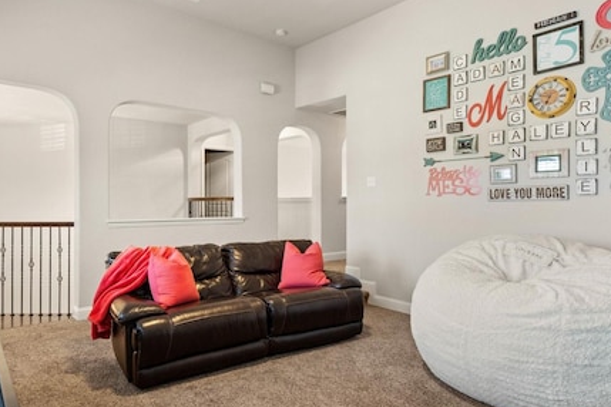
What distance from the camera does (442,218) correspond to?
443 centimetres

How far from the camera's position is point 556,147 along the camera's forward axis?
371 cm

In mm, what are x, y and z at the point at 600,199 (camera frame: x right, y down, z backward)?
(2224, -29, -3512)

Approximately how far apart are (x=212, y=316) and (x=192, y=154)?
6425 millimetres

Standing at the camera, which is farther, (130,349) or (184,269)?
(184,269)

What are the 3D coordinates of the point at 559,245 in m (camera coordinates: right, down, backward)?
(1.76, 0.29, -3.22)

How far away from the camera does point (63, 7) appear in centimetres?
406

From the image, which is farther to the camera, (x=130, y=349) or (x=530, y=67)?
(x=530, y=67)

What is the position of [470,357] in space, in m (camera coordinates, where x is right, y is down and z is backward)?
(0.92, 0.88, -2.57)

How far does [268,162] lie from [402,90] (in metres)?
1.97

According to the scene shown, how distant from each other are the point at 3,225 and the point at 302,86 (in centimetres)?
405

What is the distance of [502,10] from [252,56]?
2938 millimetres

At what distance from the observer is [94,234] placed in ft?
14.1

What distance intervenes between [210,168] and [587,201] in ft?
25.9

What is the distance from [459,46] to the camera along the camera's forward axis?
4298 mm

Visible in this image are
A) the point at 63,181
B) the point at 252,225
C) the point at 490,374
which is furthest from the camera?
the point at 63,181

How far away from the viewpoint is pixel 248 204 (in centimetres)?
558

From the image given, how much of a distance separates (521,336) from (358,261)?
2940 mm

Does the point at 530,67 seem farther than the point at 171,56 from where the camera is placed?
No

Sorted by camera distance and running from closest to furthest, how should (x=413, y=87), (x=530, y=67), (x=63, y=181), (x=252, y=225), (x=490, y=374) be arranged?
1. (x=490, y=374)
2. (x=530, y=67)
3. (x=413, y=87)
4. (x=252, y=225)
5. (x=63, y=181)

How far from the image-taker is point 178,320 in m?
2.71

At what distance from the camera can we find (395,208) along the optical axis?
4826 mm

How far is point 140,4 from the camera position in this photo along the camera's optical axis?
4.59 m
